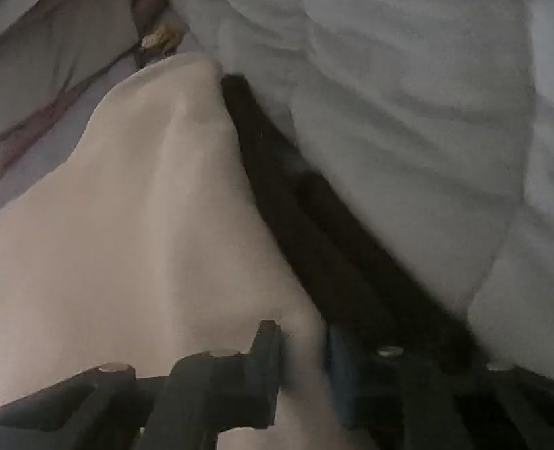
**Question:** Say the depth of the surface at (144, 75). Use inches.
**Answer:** 11 inches or so.

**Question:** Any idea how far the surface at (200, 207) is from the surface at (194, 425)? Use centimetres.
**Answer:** 14 centimetres or so.

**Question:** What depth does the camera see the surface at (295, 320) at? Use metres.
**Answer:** Approximately 0.15 metres.

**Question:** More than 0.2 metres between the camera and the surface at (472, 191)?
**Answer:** no

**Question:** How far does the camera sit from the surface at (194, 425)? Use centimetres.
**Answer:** Roughly 7 centimetres from the viewpoint.

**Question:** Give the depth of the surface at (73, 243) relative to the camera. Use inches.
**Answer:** Maybe 10 inches.

